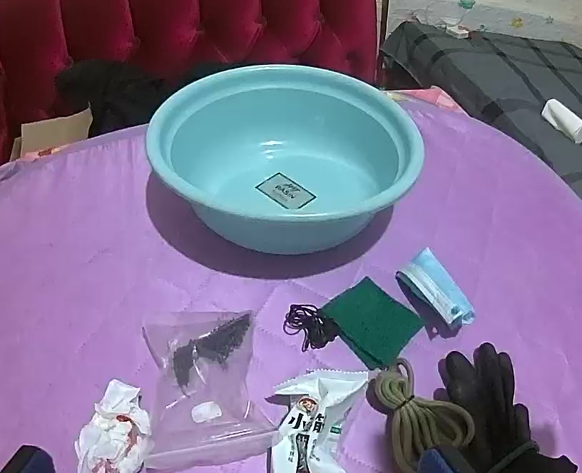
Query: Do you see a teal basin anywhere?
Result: Yes
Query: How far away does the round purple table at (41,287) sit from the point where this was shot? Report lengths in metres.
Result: 0.389 m
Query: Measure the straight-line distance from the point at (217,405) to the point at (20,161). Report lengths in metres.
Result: 0.432 m
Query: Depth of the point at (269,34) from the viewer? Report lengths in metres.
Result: 1.199 m
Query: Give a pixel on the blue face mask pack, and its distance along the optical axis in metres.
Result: (437,294), 0.375 m
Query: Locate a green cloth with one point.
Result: (373,319)
